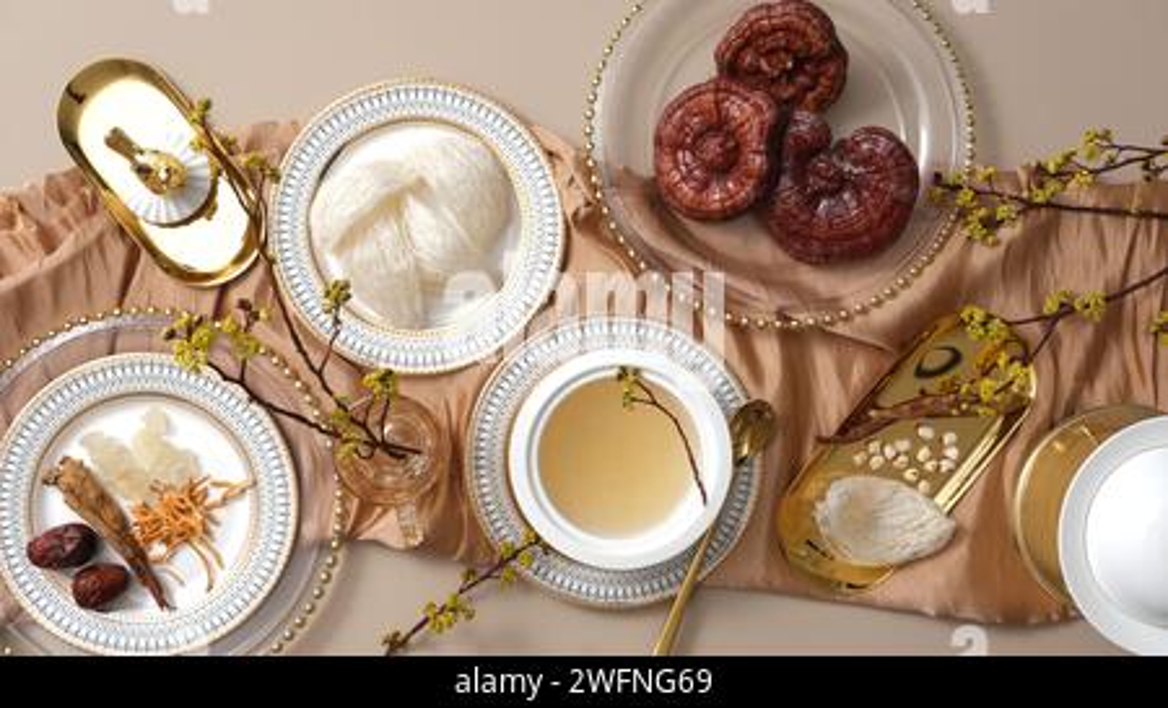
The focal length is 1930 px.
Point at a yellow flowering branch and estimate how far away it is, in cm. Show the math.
Location: (460, 597)
Endpoints: (385, 654), (538, 540)
Apparent span = √((538 − 385)² + (654 − 540)²) = 191 px
True span ≈ 14.6 cm
Depth = focal length × true span / apparent span = 1930 × 14.6 / 191 = 147.5 cm
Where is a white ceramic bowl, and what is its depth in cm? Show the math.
Location: (686, 507)
Endpoints: (510, 462), (730, 462)
Apparent span = 730 − 510 = 220 px
True span ≈ 16.6 cm
Depth = focal length × true span / apparent span = 1930 × 16.6 / 220 = 145.6 cm
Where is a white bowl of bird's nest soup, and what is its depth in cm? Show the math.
Location: (619, 460)
Endpoints: (510, 449), (730, 473)
Apparent span = √((730 − 510)² + (473 − 449)²) = 221 px
True span ≈ 17.0 cm
Depth = focal length × true span / apparent span = 1930 × 17.0 / 221 = 148.5 cm
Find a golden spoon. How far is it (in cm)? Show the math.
Location: (743, 447)
Endpoints: (660, 654), (764, 403)
Apparent span = √((764 − 660)² + (654 − 403)²) = 272 px
True span ≈ 21.3 cm
Depth = focal length × true span / apparent span = 1930 × 21.3 / 272 = 151.1 cm
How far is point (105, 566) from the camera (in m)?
1.484
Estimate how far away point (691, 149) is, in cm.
150.1
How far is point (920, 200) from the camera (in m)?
1.537
